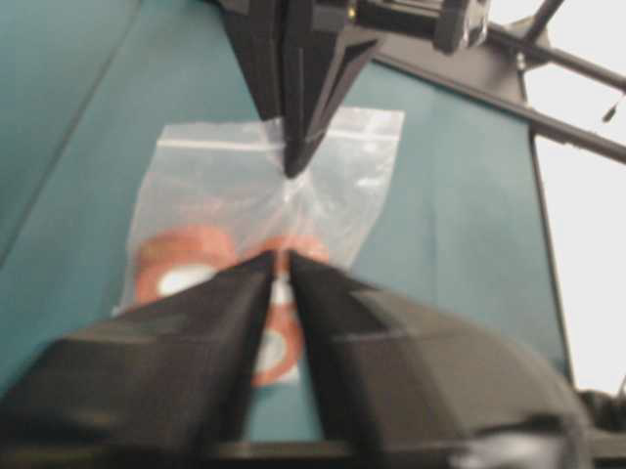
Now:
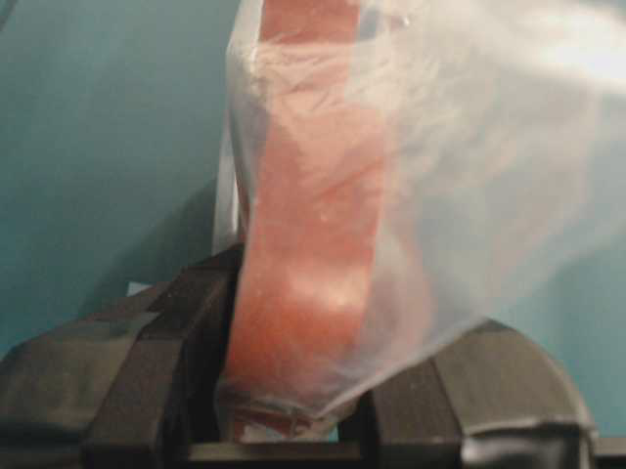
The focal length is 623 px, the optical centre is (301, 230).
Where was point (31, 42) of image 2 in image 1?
[91, 206]
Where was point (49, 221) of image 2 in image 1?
[96, 295]
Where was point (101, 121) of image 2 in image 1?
[122, 250]
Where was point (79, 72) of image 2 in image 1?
[113, 224]
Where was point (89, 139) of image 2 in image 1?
[116, 258]
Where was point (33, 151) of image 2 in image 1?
[90, 261]
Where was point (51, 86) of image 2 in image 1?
[99, 230]
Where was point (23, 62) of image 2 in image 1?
[87, 215]
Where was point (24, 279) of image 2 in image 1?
[84, 319]
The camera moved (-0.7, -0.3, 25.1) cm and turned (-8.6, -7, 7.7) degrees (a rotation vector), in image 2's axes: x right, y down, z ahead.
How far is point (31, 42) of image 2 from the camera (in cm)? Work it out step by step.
In image 1: (91, 206)
Lens distortion: small
With the camera's turn undone = (91, 206) rotated by (8.6, 7, -7.7) degrees = (163, 137)
Shift in x = 163 - 31 = 132 px
Pixels from centre = 163 - 301 = -138 px
Depth = (focal length * move right - pixels from centre * move ahead) / shift = (623 * (-0.7) - (-138) * 25.1) / 132 = (-436.1 - (-3463.8)) / 132 = 3027.7 / 132 = 22.9 cm
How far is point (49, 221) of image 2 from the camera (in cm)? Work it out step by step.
In image 1: (96, 295)
Lens distortion: small
With the camera's turn undone = (96, 295) rotated by (8.6, 7, -7.7) degrees = (182, 222)
Shift in x = 182 - 49 = 133 px
Pixels from centre = 182 - 301 = -119 px
Depth = (focal length * move right - pixels from centre * move ahead) / shift = (623 * (-0.7) - (-119) * 25.1) / 133 = (-436.1 - (-2986.9)) / 133 = 2550.8 / 133 = 19.2 cm
